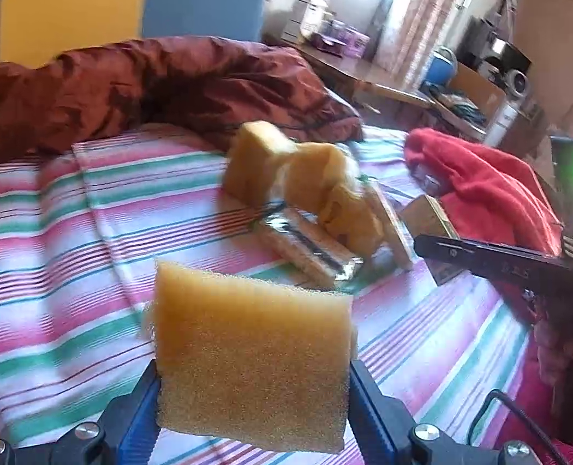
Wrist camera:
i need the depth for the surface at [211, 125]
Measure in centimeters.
approx. 40.3 cm

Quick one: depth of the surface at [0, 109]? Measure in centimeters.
approx. 22.0 cm

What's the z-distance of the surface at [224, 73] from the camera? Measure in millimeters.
approx. 419 mm

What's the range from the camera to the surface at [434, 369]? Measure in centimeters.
approx. 26.4 cm

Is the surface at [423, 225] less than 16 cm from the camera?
no

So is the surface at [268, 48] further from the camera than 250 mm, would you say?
yes

